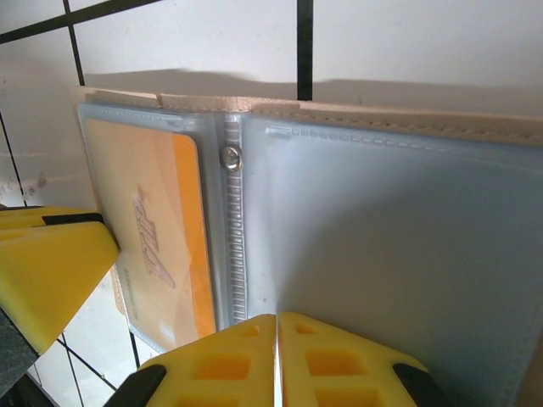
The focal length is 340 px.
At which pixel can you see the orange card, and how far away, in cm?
(144, 220), 10.7 cm

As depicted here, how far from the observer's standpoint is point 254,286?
92mm

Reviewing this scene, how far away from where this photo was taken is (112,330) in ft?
0.594

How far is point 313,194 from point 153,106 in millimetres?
59

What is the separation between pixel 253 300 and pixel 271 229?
25 mm

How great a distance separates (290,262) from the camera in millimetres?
82

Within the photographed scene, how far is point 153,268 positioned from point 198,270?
0.025 m

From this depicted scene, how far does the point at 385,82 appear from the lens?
0.064 meters

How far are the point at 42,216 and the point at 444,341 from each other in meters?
0.139

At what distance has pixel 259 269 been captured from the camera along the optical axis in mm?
89

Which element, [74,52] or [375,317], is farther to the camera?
[74,52]

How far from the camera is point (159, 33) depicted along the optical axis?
9.6 cm

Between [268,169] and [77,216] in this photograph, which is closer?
[268,169]

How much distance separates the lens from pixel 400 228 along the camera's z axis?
0.210 ft

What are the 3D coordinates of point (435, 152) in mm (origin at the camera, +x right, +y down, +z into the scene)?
(28, -9, 57)

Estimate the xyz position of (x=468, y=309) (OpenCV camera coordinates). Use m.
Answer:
(0.037, 0.019, 0.061)

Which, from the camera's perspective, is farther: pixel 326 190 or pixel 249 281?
pixel 249 281

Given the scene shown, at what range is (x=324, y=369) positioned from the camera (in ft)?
0.234
